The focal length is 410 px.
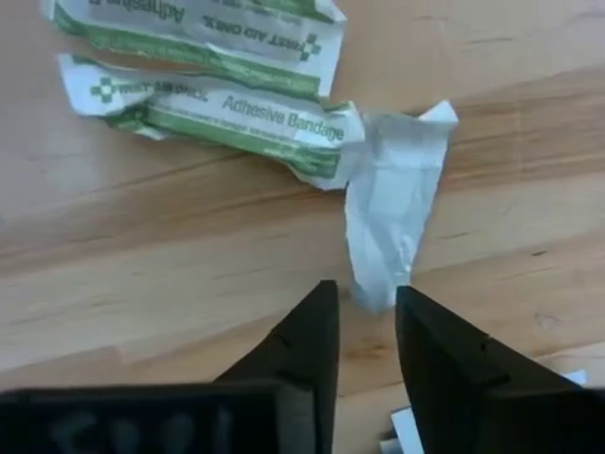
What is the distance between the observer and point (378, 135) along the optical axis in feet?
0.29

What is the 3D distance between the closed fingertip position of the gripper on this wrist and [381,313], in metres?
0.009

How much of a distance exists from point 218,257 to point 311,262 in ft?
0.08

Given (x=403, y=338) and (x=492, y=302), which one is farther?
(x=492, y=302)

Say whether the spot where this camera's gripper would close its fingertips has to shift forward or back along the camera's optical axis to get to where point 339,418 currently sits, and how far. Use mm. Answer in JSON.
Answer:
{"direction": "forward", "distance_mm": 27}

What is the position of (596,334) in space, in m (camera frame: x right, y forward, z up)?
(0.093, 0.120, -0.034)

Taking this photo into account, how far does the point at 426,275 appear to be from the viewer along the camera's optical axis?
109mm

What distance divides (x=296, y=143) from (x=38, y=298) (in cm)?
8.0

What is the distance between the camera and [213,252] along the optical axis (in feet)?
0.34

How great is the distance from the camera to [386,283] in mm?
105

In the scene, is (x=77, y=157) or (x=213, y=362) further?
(x=213, y=362)

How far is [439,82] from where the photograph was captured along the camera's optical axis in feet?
0.28

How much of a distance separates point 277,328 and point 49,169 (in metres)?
0.06

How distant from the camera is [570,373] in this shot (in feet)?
0.41

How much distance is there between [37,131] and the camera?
0.297ft

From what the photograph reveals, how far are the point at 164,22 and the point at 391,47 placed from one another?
0.04 m

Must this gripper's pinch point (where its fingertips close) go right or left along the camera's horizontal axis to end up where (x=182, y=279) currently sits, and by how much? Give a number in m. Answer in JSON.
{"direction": "left", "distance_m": 0.050}

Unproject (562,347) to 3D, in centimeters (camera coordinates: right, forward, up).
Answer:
(8.3, 12.2, -3.8)

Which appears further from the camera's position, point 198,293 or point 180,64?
point 198,293

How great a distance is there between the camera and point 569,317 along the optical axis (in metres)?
0.12

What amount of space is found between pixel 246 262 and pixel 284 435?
0.07 metres

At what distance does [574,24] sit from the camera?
3.18 inches

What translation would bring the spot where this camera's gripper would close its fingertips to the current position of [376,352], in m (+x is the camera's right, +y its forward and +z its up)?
(0.004, 0.013, -0.018)

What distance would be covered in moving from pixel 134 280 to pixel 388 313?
0.07 meters

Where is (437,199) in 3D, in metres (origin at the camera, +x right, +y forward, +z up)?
(0.034, 0.099, 0.007)
